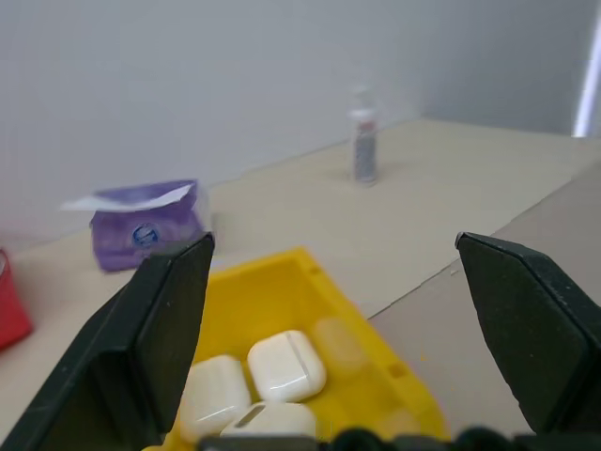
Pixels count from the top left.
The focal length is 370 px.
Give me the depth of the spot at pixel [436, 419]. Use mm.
140 mm

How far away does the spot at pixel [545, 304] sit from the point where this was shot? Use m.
0.068 m

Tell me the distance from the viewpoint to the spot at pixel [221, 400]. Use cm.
21.2 cm

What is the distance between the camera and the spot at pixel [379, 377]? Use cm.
15.9 cm

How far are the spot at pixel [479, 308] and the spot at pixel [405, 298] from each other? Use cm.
22.8 cm

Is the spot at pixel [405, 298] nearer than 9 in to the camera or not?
No

